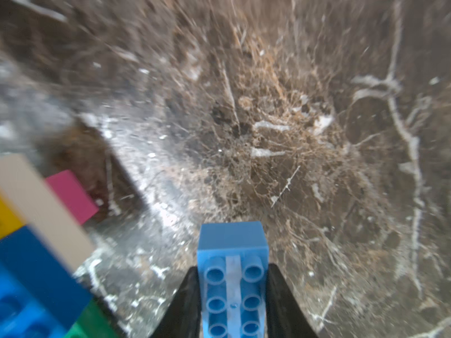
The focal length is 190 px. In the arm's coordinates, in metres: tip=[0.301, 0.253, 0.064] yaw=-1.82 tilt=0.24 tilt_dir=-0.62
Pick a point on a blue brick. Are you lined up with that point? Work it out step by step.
Blue brick: at (232, 244)
Going straight down, the gripper lands at: (233, 277)
Gap right in the image ≈ -0.001 m
Gap up in the image ≈ 0.021 m
Image right, in the arm's axes = (cos(yaw), sin(yaw)) = (cos(-1.82), sin(-1.82)) = (-0.247, -0.969)
Image up, in the arm's axes = (-sin(yaw), cos(yaw)) = (0.969, -0.247)
Move = gap right × image right + gap up × image up = -0.001 × (-0.247, -0.969) + 0.021 × (0.969, -0.247) = (0.021, -0.004) m
Goal = tip + move = (0.301, 0.253) + (0.021, -0.004) = (0.322, 0.249) m
Length of the move = √(0.021² + (-0.004)²) = 0.021 m
Lined up (within 0.02 m)? 0.021 ≥ 0.02, so no
